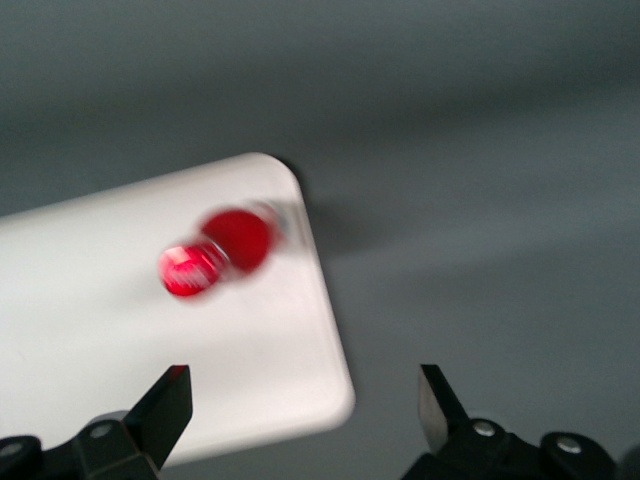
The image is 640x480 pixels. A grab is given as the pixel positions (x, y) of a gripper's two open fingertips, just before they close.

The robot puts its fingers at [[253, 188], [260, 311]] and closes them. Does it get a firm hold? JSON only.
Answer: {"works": false, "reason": "slips"}

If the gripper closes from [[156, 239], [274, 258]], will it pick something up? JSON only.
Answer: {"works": true}

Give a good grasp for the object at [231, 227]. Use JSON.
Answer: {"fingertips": [[203, 193], [221, 316]]}

